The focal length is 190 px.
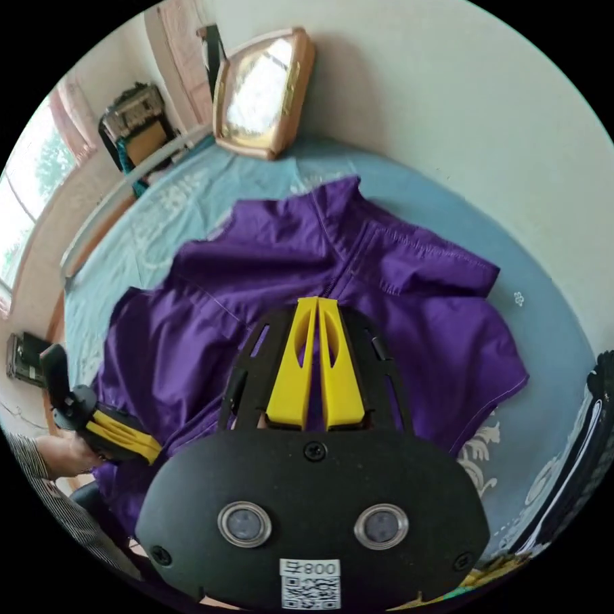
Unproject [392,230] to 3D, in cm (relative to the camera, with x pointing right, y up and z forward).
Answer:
(12.8, 11.6, 25.8)

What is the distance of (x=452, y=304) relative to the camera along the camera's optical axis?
0.681 feet

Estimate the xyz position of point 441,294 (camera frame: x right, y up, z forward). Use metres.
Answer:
(0.183, 0.016, 0.220)

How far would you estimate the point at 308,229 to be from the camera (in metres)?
0.291

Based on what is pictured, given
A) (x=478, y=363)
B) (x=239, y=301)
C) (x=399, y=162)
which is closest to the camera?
(x=478, y=363)

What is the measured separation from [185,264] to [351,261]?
0.872ft

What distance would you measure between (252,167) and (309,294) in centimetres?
45.2

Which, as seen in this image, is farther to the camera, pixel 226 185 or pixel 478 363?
pixel 226 185

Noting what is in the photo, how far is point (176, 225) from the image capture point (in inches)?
16.00

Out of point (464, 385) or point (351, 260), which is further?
point (351, 260)

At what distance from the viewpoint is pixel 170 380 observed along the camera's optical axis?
0.234m

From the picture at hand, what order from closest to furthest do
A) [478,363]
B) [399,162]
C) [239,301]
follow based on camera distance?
[478,363], [239,301], [399,162]

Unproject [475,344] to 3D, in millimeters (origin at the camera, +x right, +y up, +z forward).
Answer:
(206, -47, 175)

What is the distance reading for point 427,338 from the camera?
20.4cm

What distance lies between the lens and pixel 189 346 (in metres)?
0.252

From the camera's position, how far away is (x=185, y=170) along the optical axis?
54.4cm

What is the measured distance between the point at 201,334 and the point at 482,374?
0.387 metres

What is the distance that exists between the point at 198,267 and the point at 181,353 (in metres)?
0.139

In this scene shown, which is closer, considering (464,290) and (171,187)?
(464,290)

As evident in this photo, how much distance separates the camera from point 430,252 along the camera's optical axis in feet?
0.711

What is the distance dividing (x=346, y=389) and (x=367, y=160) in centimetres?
53.0

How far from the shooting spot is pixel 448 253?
0.201 meters

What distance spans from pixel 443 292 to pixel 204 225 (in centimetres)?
48.1
